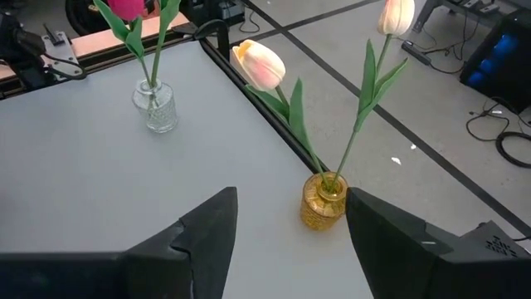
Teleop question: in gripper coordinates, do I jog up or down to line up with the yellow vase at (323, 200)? Down.
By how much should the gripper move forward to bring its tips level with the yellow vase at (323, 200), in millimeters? ~230 mm.
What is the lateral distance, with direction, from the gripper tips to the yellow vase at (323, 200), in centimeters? Right: 6.8 cm.
